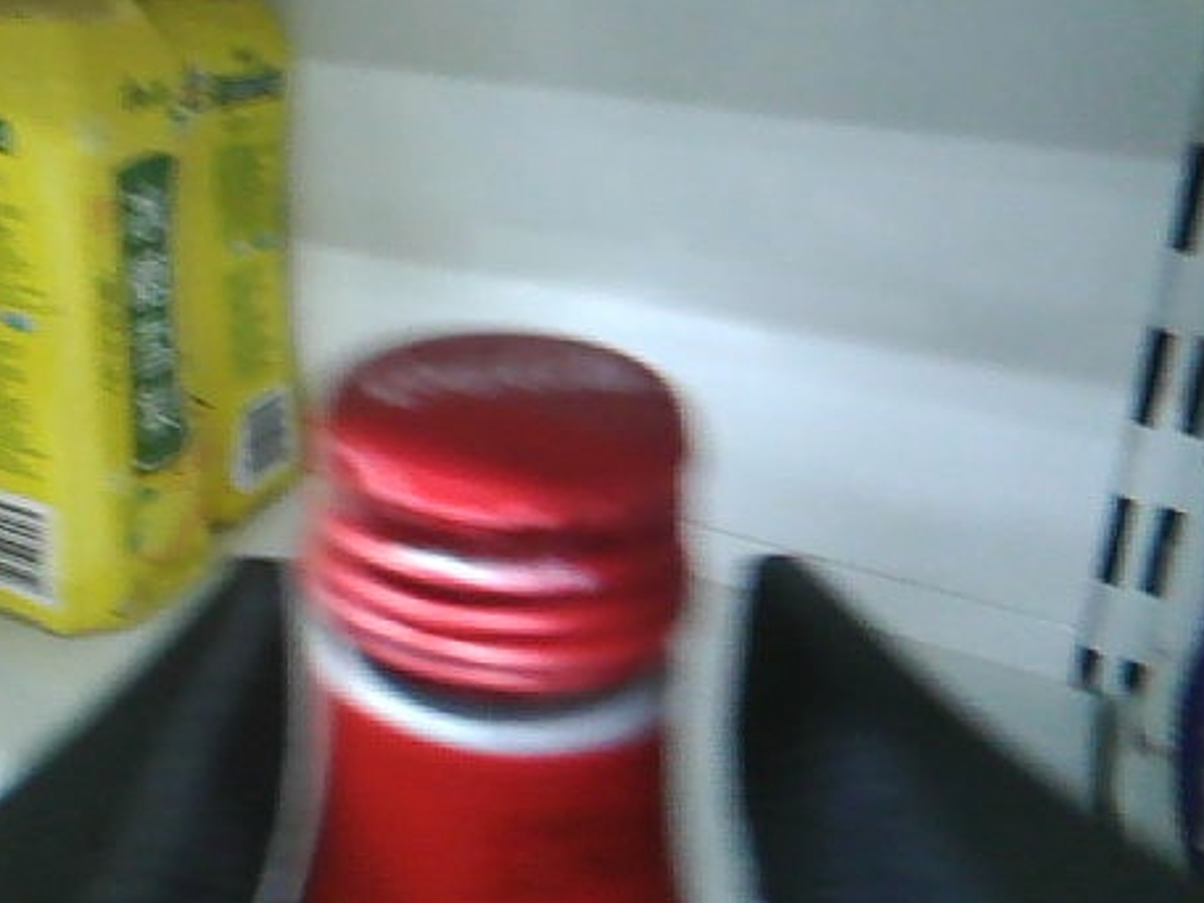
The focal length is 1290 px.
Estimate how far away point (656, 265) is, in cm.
41.5
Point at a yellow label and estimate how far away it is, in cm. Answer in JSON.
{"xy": [46, 128], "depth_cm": 33.3}
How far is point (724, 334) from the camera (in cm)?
41.2
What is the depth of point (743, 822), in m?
0.078
